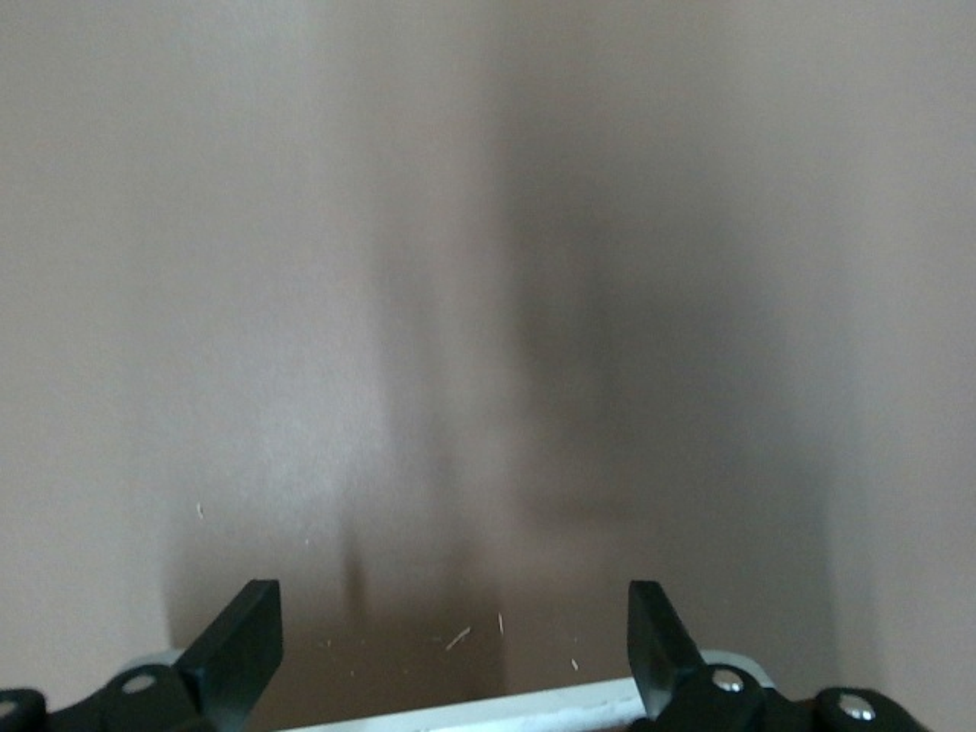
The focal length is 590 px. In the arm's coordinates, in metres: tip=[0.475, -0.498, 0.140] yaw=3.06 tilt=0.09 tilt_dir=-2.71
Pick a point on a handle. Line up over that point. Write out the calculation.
Handle: at (504, 711)
Where the gripper would land: (451, 478)
Offset right in the image ≈ 0.014 m
Offset up in the image ≈ -0.041 m
Image right, in the arm's axes = (cos(yaw), sin(yaw)) = (cos(3.06), sin(3.06)) = (-0.997, 0.082)
Image up, in the arm's axes = (-sin(yaw), cos(yaw)) = (-0.082, -0.997)
Move = offset right × image right + offset up × image up = 0.014 × (-0.997, 0.082) + (-0.041) × (-0.082, -0.997) = (-0.011, 0.042) m
Target = tip + move = (0.475, -0.498) + (-0.011, 0.042) = (0.464, -0.456) m
Length of the move = √((-0.011)² + 0.042²) = 0.043 m
Lined up before moving (within 0.02 m)? 0.043 ≥ 0.02, so no
